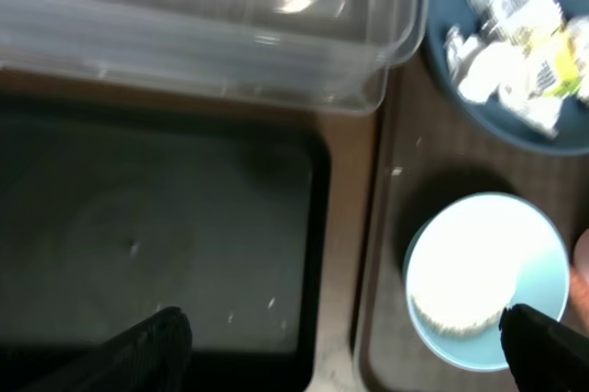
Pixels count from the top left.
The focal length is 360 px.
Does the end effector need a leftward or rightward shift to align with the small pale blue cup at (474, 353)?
Right.
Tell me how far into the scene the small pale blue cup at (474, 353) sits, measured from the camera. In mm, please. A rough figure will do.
262 millimetres.
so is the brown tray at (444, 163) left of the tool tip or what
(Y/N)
N.
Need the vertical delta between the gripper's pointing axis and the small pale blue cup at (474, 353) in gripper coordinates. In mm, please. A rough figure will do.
Down 146 millimetres.
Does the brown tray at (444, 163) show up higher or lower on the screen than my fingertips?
Higher.
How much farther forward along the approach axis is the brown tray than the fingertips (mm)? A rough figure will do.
202 millimetres.
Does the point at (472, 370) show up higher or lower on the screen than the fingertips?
Lower.
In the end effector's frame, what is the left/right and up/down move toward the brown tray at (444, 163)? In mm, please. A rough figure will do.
Right 82 millimetres, down 29 millimetres.
